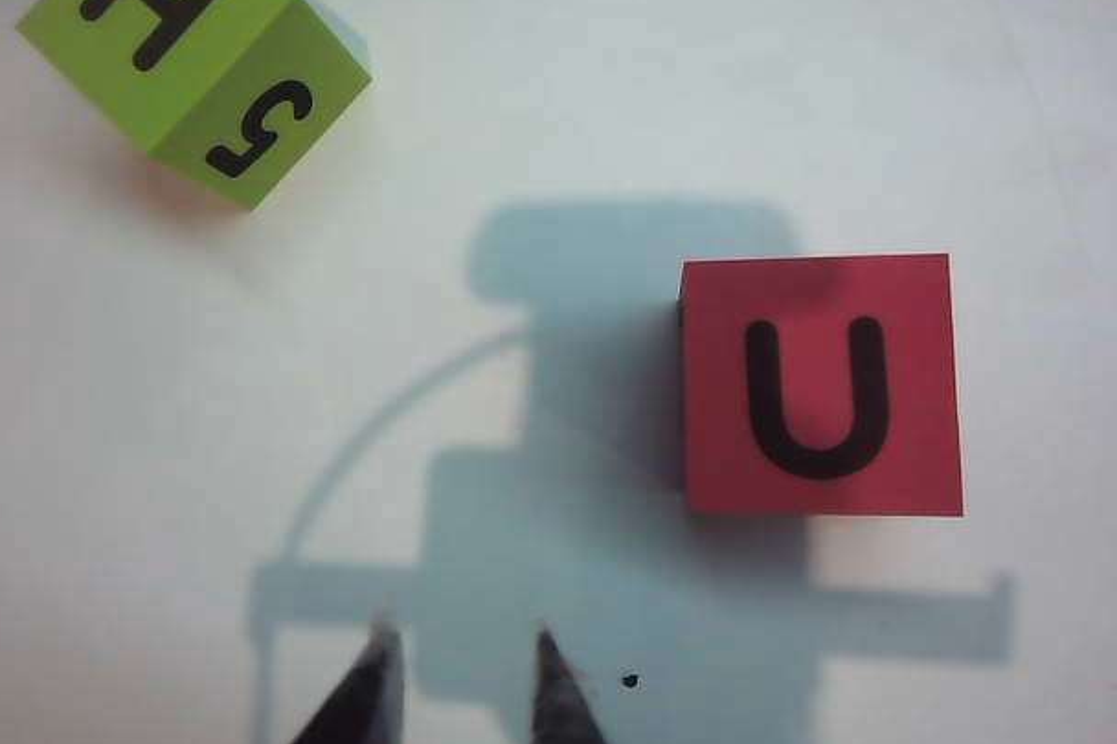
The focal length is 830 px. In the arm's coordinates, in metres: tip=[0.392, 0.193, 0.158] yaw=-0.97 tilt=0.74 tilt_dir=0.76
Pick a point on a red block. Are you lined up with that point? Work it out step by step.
Red block: at (820, 401)
Spot straight below the gripper: (577, 556)
Offset right in the picture ~ 0.052 m
Offset up in the picture ~ 0.036 m
Picture right, in the arm's axes = (cos(yaw), sin(yaw)) = (cos(-0.97), sin(-0.97)) = (0.565, -0.825)
Picture up, in the arm's axes = (-sin(yaw), cos(yaw)) = (0.825, 0.565)
Move = offset right * picture right + offset up * picture up = 0.052 * (0.565, -0.825) + 0.036 * (0.825, 0.565) = (0.059, -0.023) m
Target = tip + move = (0.392, 0.193) + (0.059, -0.023) = (0.451, 0.170) m
Distance to move = sqrt(0.059**2 + (-0.023)**2) = 0.063 m
Lined up (within 0.02 m)? 0.063 >= 0.02, so no
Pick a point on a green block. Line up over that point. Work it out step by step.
Green block: at (171, 24)
Spot straight below the gripper: (577, 556)
Offset right in the picture ~ -0.089 m
Offset up in the picture ~ 0.121 m
Picture right, in the arm's axes = (cos(yaw), sin(yaw)) = (cos(-0.97), sin(-0.97)) = (0.565, -0.825)
Picture up, in the arm's axes = (-sin(yaw), cos(yaw)) = (0.825, 0.565)
Move = offset right * picture right + offset up * picture up = -0.089 * (0.565, -0.825) + 0.121 * (0.825, 0.565) = (0.050, 0.142) m
Target = tip + move = (0.392, 0.193) + (0.050, 0.142) = (0.442, 0.335) m
Distance to move = sqrt(0.050**2 + 0.142**2) = 0.151 m
Already lined up (within 0.02 m)? 0.151 >= 0.02, so no
